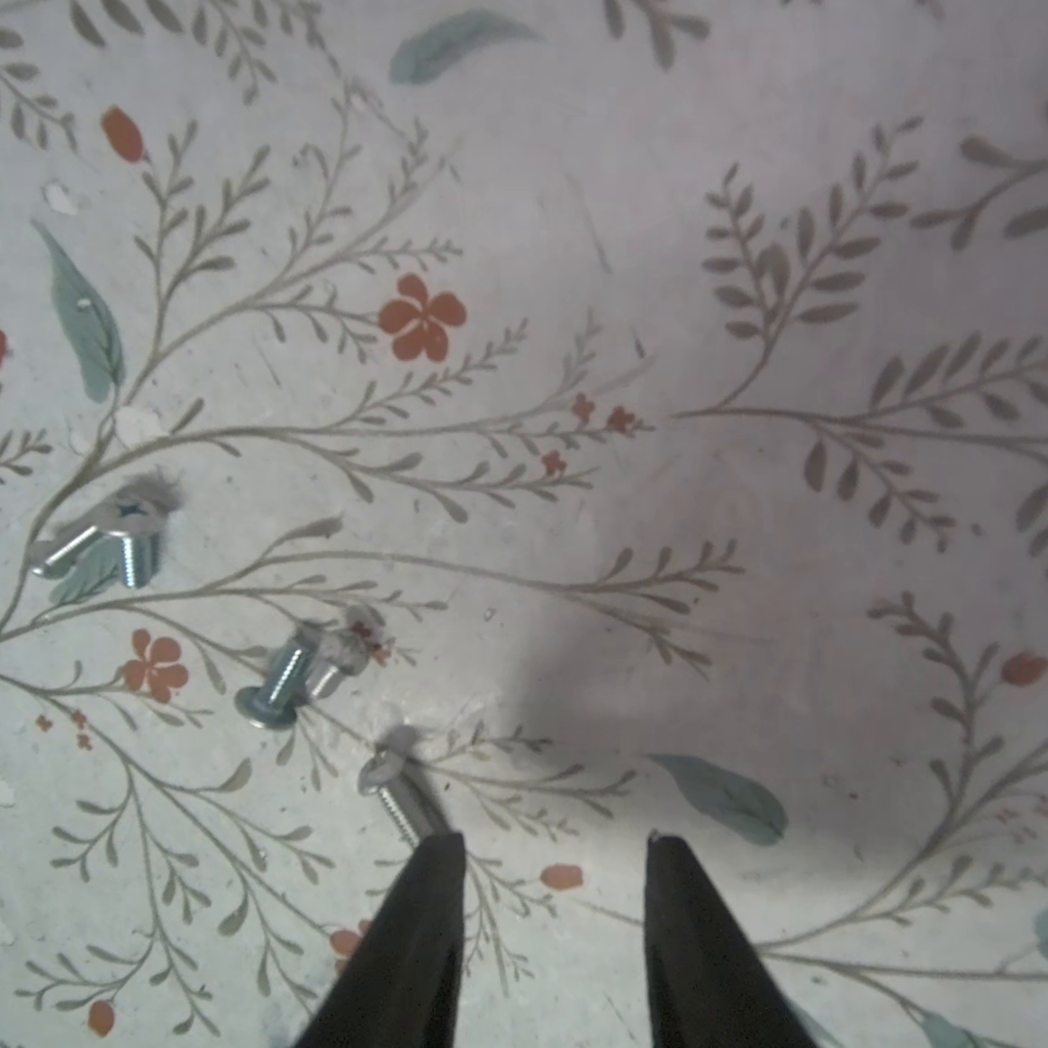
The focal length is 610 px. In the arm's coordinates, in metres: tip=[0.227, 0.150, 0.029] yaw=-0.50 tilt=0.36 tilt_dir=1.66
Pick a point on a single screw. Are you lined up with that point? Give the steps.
Single screw: pixel (406, 796)
Where the gripper would land: (576, 796)
Offset right in the picture ≈ -0.032 m
Offset up in the picture ≈ 0.000 m
Picture right, in the arm's axes = (cos(yaw), sin(yaw)) = (cos(-0.50), sin(-0.50)) = (0.878, -0.479)
Picture up, in the arm's axes = (-sin(yaw), cos(yaw)) = (0.479, 0.878)
Move = offset right * picture right + offset up * picture up = -0.032 * (0.878, -0.479) + 0.000 * (0.479, 0.878) = (-0.028, 0.015) m
New position = tip + move = (0.227, 0.150) + (-0.028, 0.015) = (0.199, 0.165) m
Length of the move = sqrt((-0.028)^2 + 0.015^2) = 0.032 m
Lined up (within 0.02 m)? 0.032 >= 0.02, so no
